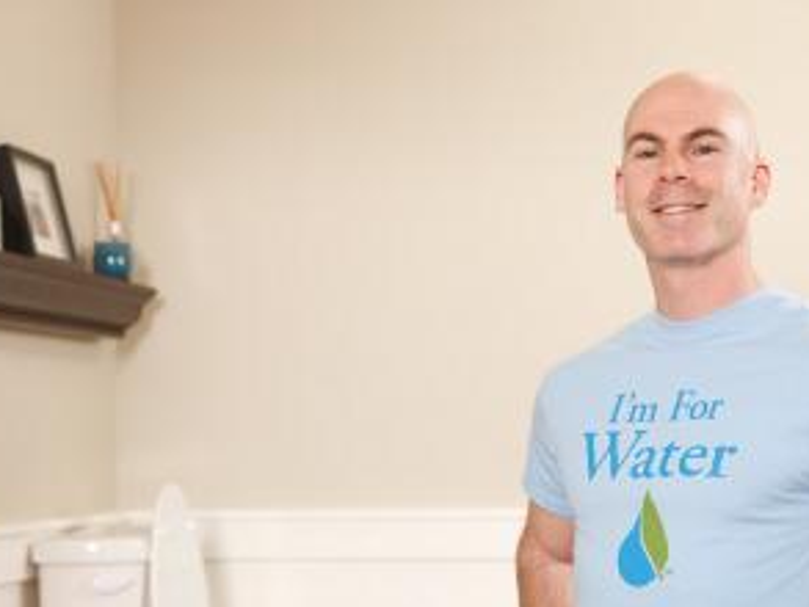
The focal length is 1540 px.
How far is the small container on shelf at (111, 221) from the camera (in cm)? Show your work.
Endpoints: (113, 166), (112, 277)
Actual span: about 24.3 cm
Span in pixels = sqrt((113 - 112)^2 + (277 - 166)^2) = 111 px
Distance from the camera = focal length * actual span / span in pixels = 1540 * 24.3 / 111 = 337.1 cm
